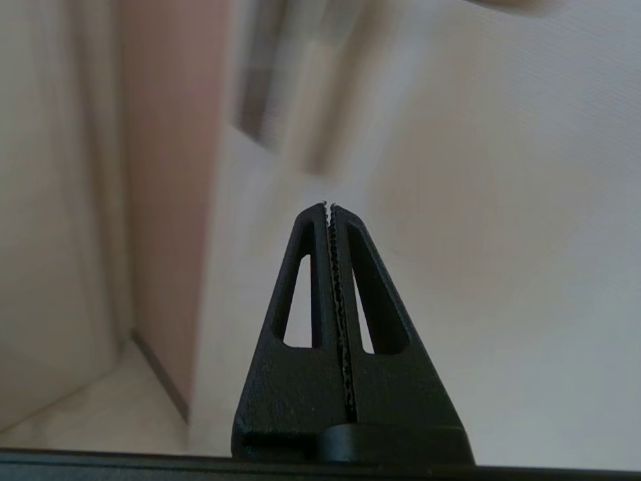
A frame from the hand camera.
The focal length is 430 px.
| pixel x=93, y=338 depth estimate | 87.2 cm |
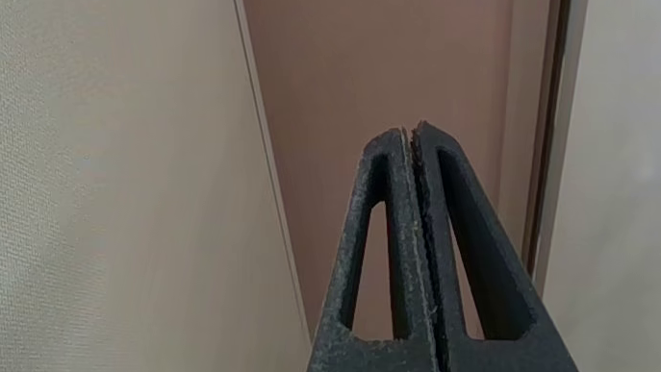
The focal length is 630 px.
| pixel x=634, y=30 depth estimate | 54.1 cm |
